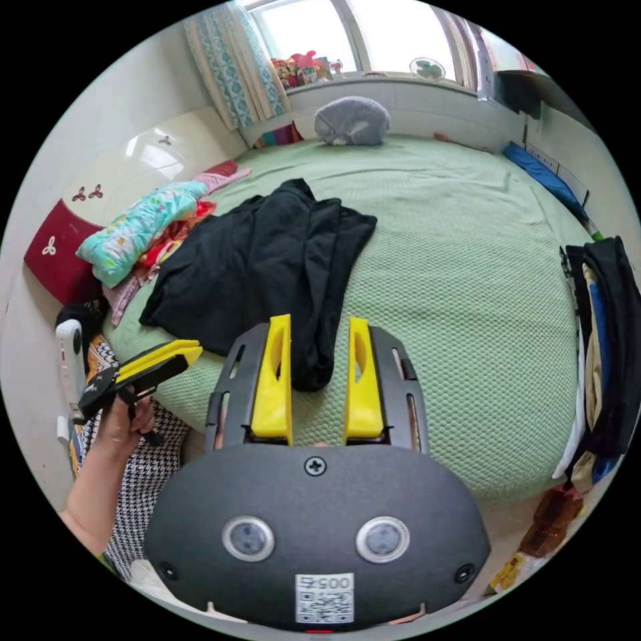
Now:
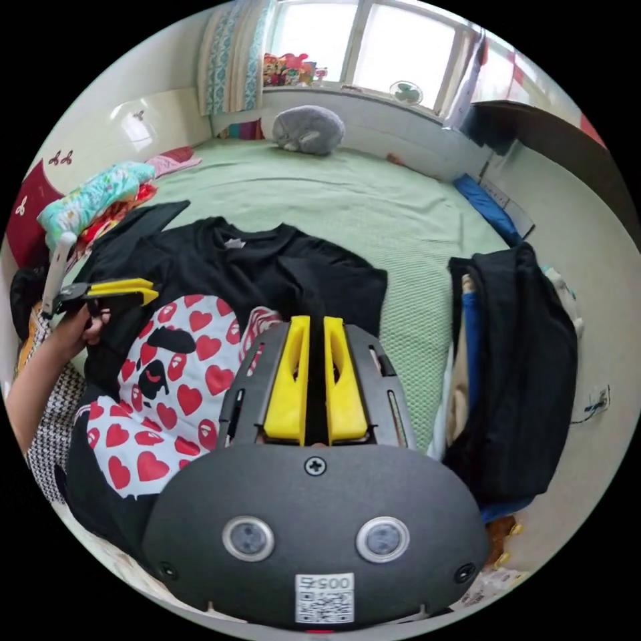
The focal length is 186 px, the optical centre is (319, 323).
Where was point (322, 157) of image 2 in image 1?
[377, 146]
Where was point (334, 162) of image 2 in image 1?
[393, 149]
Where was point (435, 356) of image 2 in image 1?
[571, 345]
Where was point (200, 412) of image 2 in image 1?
hidden
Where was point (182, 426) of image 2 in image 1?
hidden
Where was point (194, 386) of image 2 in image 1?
hidden
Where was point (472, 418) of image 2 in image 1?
moved
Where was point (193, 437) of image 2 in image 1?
hidden
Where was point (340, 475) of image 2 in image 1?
on the gripper
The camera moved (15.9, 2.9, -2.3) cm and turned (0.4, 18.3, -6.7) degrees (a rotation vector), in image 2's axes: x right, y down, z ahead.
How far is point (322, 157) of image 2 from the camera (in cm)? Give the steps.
Same point in image 1: (377, 146)
Lens distortion: too large to triangulate
Depth ≈ 78.2 cm
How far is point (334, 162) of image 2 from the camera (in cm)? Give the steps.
Same point in image 1: (393, 149)
Lens distortion: too large to triangulate
Depth ≈ 73.7 cm
